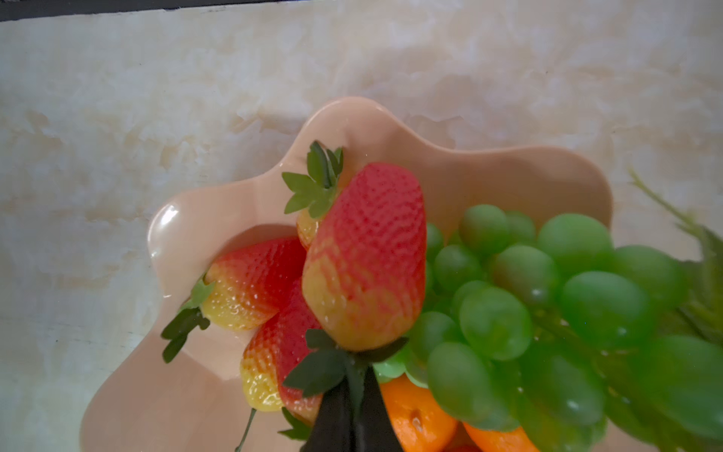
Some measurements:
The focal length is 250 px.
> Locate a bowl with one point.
(187, 219)
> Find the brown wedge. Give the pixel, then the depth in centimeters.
I'd need a view that shows the brown wedge, and this one doesn't.
